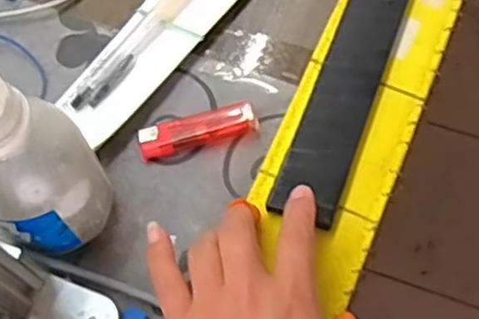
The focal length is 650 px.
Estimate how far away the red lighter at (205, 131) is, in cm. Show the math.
Edges: (138, 146), (256, 117)
Real size ≈ 8.1 cm
Apparent size = √((256 − 138)² + (146 − 117)²) = 122 px
Distance from the camera = focal length × real size ÷ apparent size = 650 × 8.1 ÷ 122 = 43.2 cm
